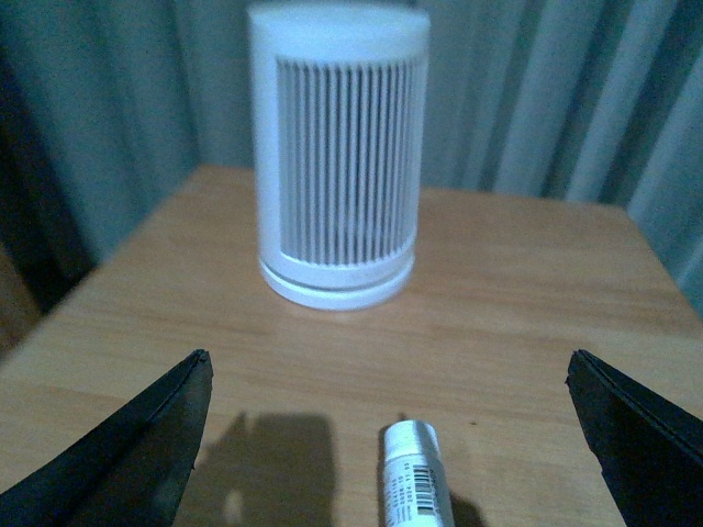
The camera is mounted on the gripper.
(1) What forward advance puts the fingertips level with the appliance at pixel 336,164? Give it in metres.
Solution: 0.180 metres from the fingertips.
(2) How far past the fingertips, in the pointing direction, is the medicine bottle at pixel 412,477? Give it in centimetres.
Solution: Around 4.5 centimetres forward.
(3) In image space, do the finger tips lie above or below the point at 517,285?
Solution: The finger tips appear below the point at 517,285 in the image.
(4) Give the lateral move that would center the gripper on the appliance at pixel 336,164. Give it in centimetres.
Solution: 1.8 centimetres to the left to line up with the appliance at pixel 336,164.
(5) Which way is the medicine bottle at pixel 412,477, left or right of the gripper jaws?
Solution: Right.
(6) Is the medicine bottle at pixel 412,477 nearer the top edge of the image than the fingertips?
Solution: No.
